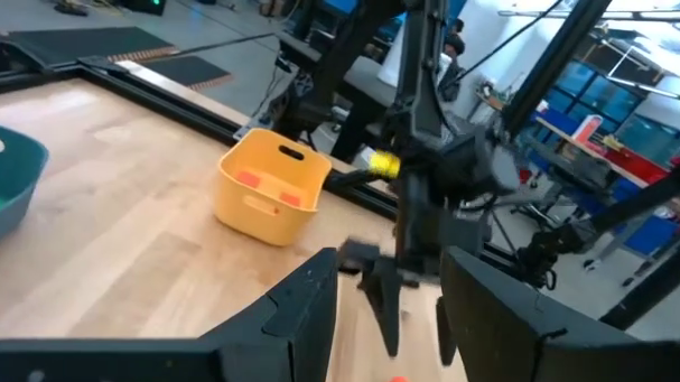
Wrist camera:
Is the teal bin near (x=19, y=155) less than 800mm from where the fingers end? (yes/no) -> yes
